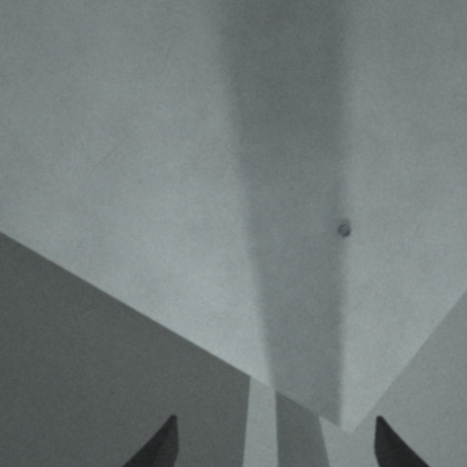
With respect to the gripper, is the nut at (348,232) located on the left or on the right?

right

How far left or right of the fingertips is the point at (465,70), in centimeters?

right: 18.9

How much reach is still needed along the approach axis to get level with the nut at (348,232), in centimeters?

28.0

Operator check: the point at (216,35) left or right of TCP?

left

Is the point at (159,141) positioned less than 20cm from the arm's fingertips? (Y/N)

N

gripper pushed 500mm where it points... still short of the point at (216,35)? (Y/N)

N

